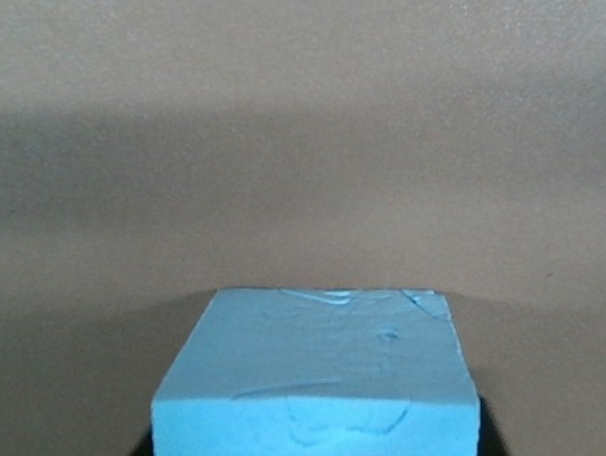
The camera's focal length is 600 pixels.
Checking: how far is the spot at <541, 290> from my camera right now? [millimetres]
159
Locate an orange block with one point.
not in view
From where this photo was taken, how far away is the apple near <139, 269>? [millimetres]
not in this picture
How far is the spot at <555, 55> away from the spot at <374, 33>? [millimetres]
46
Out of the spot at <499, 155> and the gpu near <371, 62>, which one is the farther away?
not in this picture
